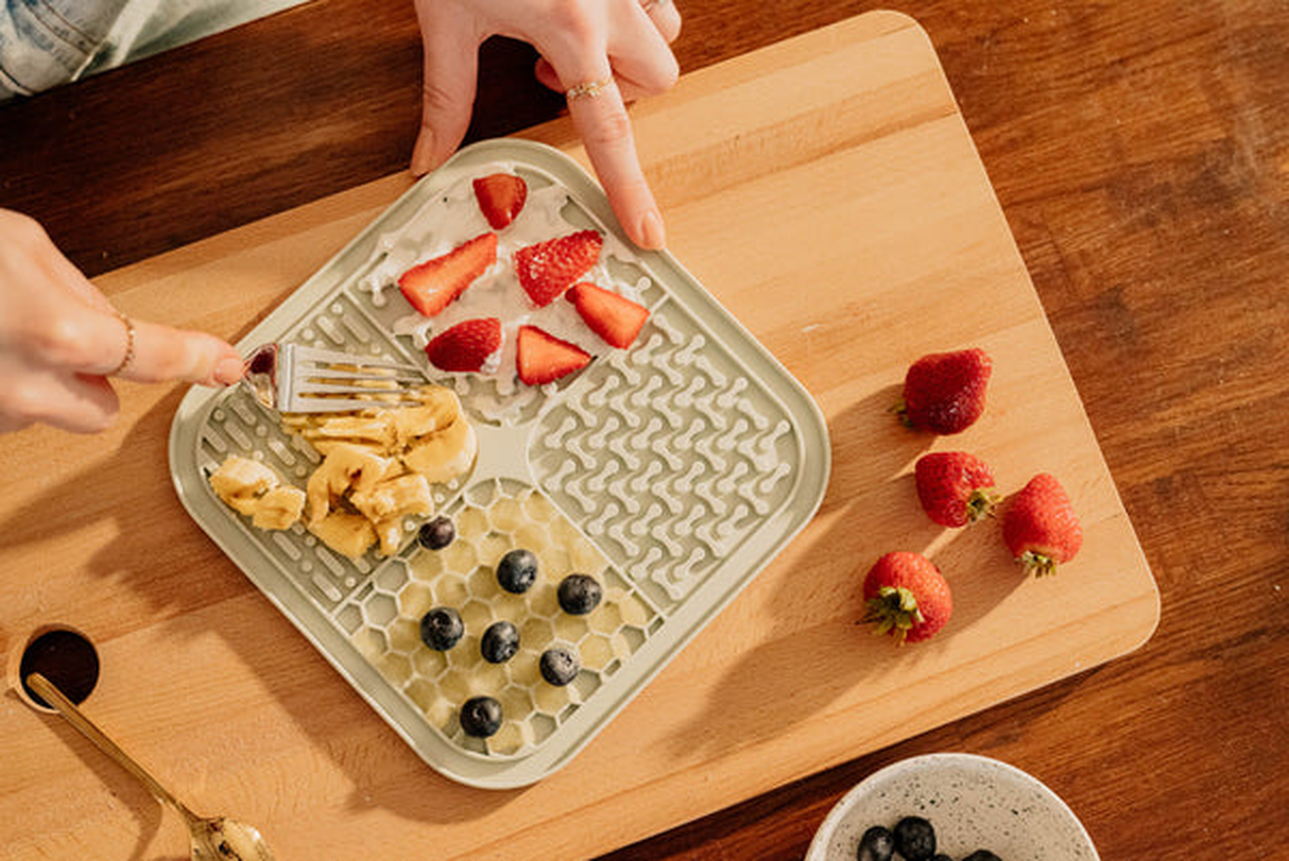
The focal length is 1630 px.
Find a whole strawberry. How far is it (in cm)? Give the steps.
Location: (1043, 527)
Opposite edges: (1040, 473), (1045, 574)
Size in the image = √((1045 - 1040)² + (574 - 473)²) = 101 px
Physical size ≈ 4.1 cm
Depth = focal length · physical size / size in the image = 1630 · 4.1 / 101 = 66.2 cm
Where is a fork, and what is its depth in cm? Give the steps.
Location: (325, 378)
Opposite edges: (245, 374), (424, 381)
Size in the image = √((424 - 245)² + (381 - 374)²) = 179 px
Physical size ≈ 7.2 cm
Depth = focal length · physical size / size in the image = 1630 · 7.2 / 179 = 65.6 cm
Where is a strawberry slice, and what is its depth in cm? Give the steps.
Location: (447, 275)
Opposite edges: (409, 301), (495, 243)
Size in the image = √((495 - 409)² + (301 - 243)²) = 104 px
Physical size ≈ 4.3 cm
Depth = focal length · physical size / size in the image = 1630 · 4.3 / 104 = 67.4 cm
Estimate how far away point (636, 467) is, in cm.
67.3
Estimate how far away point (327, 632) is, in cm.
66.4
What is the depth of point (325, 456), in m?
0.664
